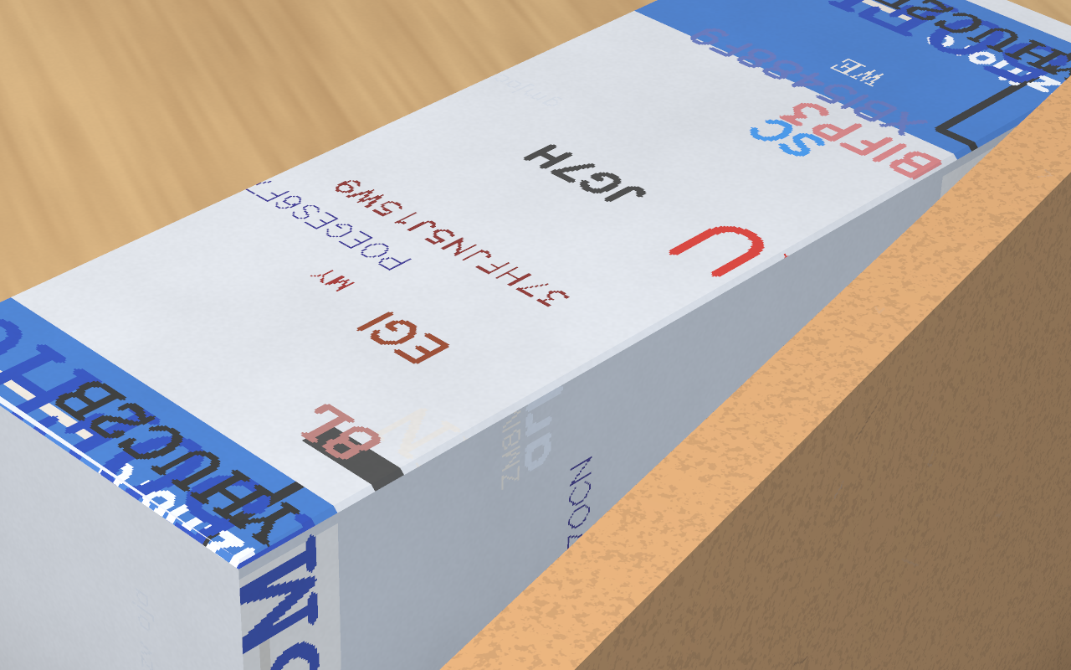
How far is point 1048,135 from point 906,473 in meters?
0.05

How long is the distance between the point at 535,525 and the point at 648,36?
0.383 feet

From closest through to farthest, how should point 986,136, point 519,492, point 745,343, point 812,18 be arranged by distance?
point 519,492, point 745,343, point 986,136, point 812,18

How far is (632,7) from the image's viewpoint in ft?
2.11

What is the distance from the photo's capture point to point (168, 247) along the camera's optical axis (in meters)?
0.42

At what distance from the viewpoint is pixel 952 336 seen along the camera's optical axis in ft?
1.06

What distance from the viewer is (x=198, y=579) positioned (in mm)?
365

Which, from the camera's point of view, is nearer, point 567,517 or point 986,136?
point 567,517

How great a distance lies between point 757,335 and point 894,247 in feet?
0.34

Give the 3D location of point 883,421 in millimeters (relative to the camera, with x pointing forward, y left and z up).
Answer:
(312, -40, -10)

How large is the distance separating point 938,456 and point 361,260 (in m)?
0.12

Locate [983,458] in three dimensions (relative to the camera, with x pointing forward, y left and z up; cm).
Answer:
(34.9, -5.8, -1.6)

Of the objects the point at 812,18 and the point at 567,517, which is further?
the point at 812,18

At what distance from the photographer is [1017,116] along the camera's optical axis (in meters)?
0.46

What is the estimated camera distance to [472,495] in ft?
1.27

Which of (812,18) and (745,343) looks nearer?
(745,343)

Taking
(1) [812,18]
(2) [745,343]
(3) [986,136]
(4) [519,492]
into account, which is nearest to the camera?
(4) [519,492]

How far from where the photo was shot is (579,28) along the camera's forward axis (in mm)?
634

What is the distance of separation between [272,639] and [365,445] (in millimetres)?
31

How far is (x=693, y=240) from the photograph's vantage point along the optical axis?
0.43 meters

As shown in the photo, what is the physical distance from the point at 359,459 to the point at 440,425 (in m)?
0.01

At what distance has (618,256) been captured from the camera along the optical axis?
422 millimetres

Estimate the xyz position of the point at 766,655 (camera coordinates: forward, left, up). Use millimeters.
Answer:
(304, -26, -36)
